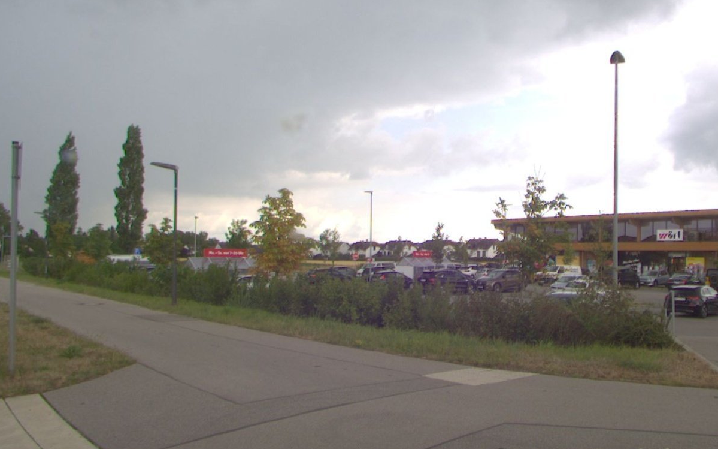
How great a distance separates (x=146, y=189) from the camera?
78619 mm

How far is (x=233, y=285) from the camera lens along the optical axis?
970 inches

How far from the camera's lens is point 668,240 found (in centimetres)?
6224

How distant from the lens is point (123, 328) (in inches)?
484

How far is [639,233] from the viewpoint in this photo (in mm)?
73989

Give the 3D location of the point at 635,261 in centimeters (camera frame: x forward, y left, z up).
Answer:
(6673, -3304, -414)

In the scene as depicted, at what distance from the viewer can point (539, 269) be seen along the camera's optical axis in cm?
1468

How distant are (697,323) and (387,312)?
48.3 feet

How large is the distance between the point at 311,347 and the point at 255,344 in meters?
0.96

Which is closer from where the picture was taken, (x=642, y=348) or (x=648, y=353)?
(x=648, y=353)

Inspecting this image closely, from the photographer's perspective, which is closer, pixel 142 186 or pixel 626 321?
pixel 626 321

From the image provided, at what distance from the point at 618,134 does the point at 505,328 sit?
7.93 metres

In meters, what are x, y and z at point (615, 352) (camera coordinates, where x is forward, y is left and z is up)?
(8.40, -3.85, -1.85)

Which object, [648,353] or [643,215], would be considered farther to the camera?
[643,215]

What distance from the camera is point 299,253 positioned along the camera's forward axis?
82.4 feet

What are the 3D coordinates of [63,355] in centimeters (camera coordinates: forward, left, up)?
(836, 390, -169)

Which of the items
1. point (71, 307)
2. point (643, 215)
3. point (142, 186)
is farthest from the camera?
point (142, 186)

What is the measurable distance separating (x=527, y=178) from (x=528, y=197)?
49 centimetres

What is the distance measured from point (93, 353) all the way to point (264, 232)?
16.4 meters

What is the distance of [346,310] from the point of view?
15.2 metres

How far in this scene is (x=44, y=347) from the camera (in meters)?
9.01

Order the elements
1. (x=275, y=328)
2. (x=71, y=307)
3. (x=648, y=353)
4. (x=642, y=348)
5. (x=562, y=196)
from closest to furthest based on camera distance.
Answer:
(x=648, y=353)
(x=642, y=348)
(x=275, y=328)
(x=562, y=196)
(x=71, y=307)

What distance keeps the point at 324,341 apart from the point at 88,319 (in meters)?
6.54
